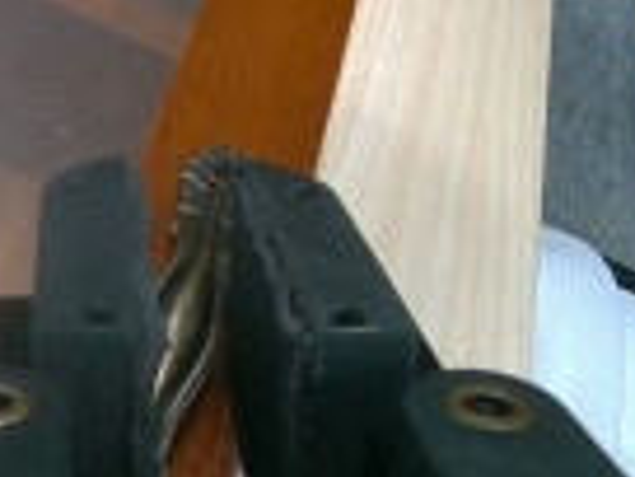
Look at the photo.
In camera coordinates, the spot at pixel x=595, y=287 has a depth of 354 millimetres.
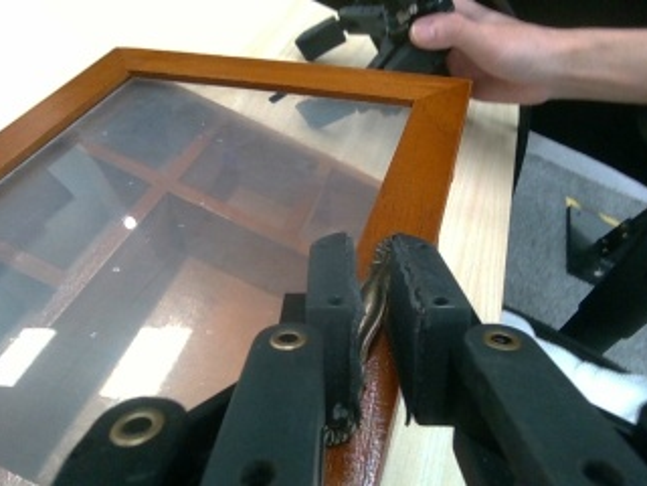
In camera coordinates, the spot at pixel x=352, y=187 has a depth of 191 millimetres.
